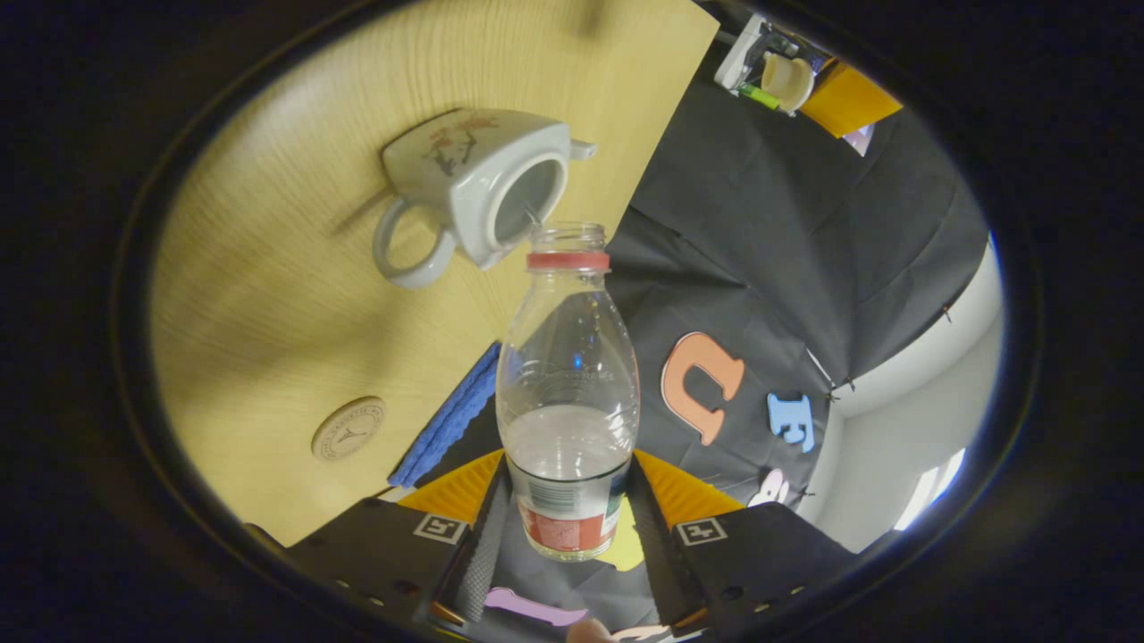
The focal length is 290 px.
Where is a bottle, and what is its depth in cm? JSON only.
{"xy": [566, 369], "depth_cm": 9.3}
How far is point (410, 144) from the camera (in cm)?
6.9
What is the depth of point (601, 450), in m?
0.097
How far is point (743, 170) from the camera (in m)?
0.687
